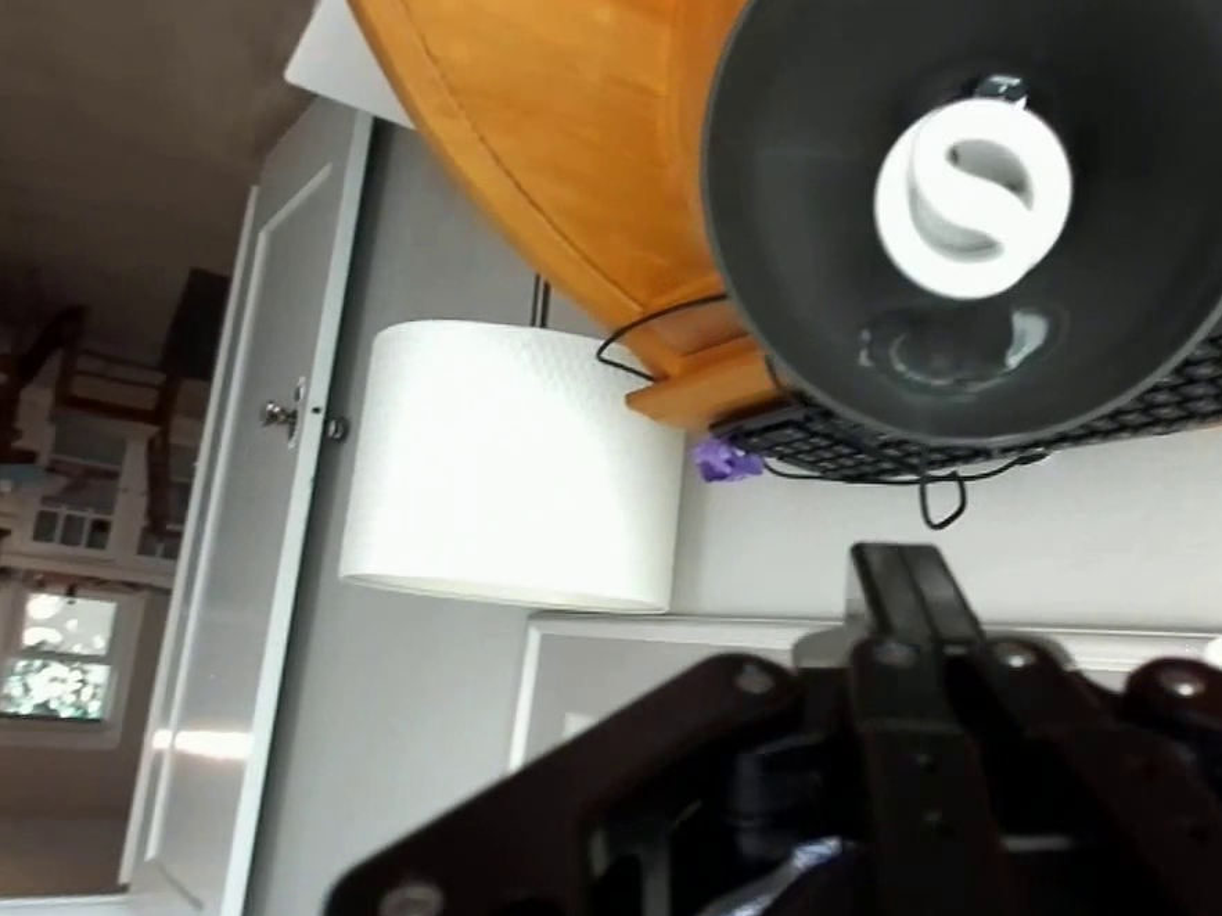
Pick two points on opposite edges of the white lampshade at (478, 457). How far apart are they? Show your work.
Physical size ≈ 29.9 cm
Opposite edges: (358, 442), (681, 484)
Size in pixels = √((681 - 358)² + (484 - 442)²) = 326 px
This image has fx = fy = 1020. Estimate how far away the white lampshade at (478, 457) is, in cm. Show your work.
Depth = focal length × physical size / size in pixels = 1020 × 29.9 / 326 = 93.6 cm
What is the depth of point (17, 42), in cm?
260.2
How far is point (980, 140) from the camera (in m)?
0.235
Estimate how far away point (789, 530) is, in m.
0.950
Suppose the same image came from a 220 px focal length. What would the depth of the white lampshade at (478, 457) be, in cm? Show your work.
Depth = focal length × physical size / size in pixels = 220 × 29.9 / 326 = 20.2 cm
